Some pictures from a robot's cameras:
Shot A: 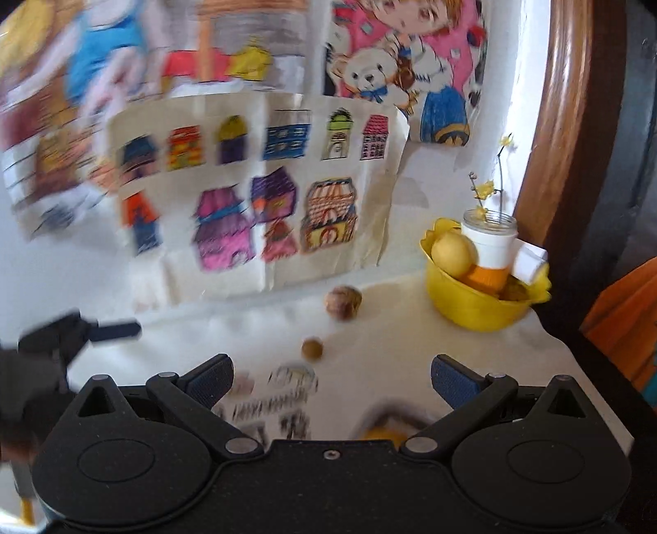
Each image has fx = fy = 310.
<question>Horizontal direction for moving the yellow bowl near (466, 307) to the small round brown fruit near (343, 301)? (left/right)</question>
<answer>Left.</answer>
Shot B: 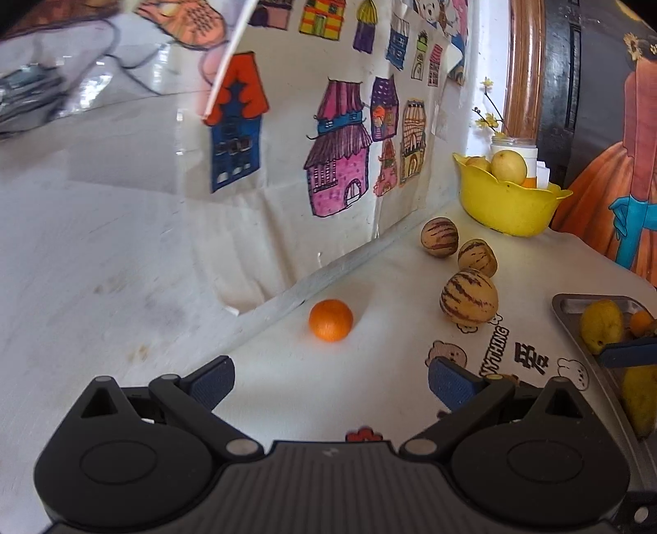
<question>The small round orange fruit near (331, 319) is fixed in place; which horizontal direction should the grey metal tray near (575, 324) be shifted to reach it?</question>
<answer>Left.</answer>
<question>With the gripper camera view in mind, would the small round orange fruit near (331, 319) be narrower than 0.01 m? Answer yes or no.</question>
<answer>No.</answer>
